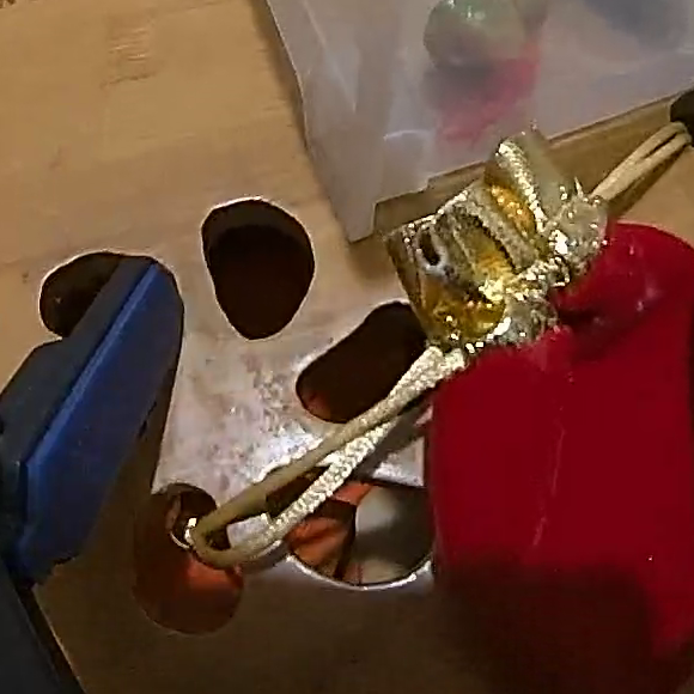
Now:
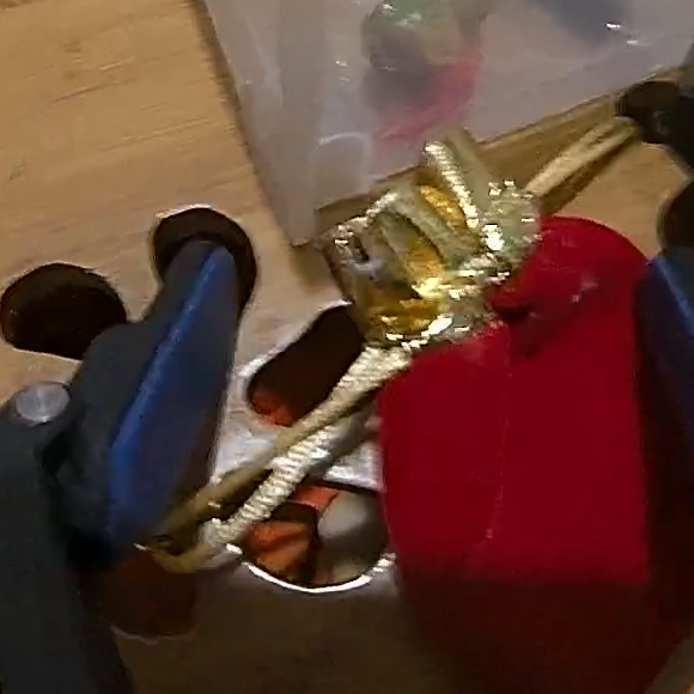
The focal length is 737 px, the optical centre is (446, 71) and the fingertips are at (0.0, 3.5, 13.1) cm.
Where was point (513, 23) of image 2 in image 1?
[570, 25]
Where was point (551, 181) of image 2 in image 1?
[617, 186]
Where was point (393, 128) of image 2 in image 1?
[453, 126]
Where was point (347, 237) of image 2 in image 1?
[415, 235]
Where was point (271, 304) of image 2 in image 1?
[325, 298]
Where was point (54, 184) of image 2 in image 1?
[98, 171]
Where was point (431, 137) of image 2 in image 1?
[498, 136]
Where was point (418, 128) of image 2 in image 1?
[478, 126]
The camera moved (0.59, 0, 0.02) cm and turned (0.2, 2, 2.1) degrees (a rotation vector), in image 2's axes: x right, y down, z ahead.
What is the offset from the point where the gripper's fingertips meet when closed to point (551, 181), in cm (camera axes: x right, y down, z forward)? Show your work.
Match in image 1: (617, 186)
Lens distortion: too large to triangulate
Depth ≈ 13.7 cm
Right of the camera = (x - centre x) * depth / focal length = (551 - 446) * 13.7 / 737 = 2.0 cm
Down from the camera = (y - centre y) * depth / focal length = (181 - 71) * 13.7 / 737 = 2.0 cm
From the fingertips = (right, down, depth) - fingertips = (2.0, 2.0, 13.7) - (0.0, 3.5, 13.1) = (2.0, -1.5, 0.6) cm
Between the fingers? maybe
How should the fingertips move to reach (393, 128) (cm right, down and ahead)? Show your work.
Match in image 1: (453, 126)
Lens distortion: small
With the camera's turn undone = (453, 126) rotated by (-0.2, -2, -2.1) degrees = (429, 129)
Disparity in x = 429 - 393 = 36 px
Pixels from centre = 429 - 446 = -17 px
Depth = (focal length * move right - pixels from centre * move ahead) / disparity = (737 * 0.59 - (-17) * 0.02) / 36 = (434.83 - (-0.34)) / 36 = 435.17 / 36 = 12.1 cm
Right of the camera = (x - centre x) * depth / focal length = (393 - 446) * 12.1 / 737 = -0.9 cm
Down from the camera = (y - centre y) * depth / focal length = (128 - 71) * 12.1 / 737 = 0.9 cm
From the fingertips = (right, down, depth) - fingertips = (-0.9, 0.9, 12.1) - (0.0, 3.5, 13.1) = (-0.9, -2.6, -1.0) cm
Between the fingers? no
